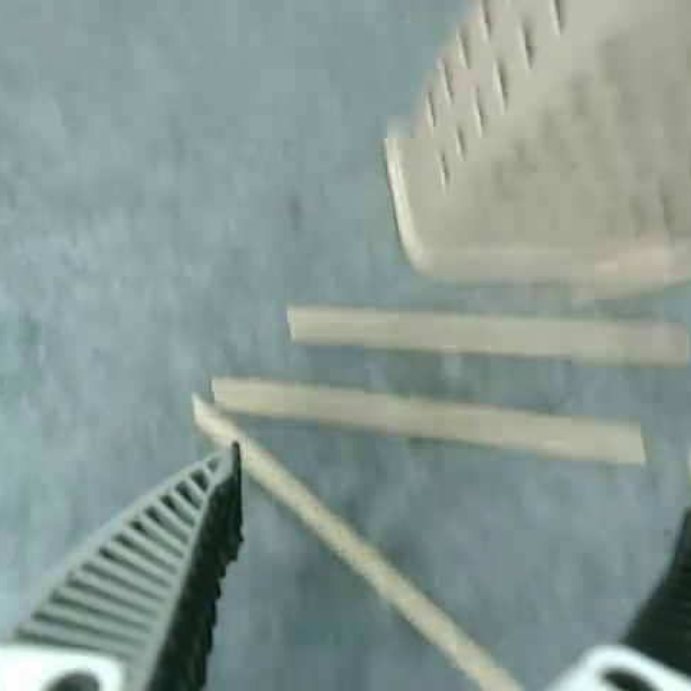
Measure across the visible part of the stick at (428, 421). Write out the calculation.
Real size: about 1.4 cm
Edges: (427, 436), (432, 400)
Apparent size = sqrt((432 - 427)^2 + (436 - 400)^2) = 36 px
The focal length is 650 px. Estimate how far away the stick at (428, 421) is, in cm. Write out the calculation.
Depth = focal length * real size / apparent size = 650 * 1.4 / 36 = 25.3 cm
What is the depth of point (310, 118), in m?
0.272
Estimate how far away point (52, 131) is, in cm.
24.9
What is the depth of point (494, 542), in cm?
26.2
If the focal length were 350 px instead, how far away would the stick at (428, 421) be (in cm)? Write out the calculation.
Depth = focal length * real size / apparent size = 350 * 1.4 / 36 = 13.6 cm
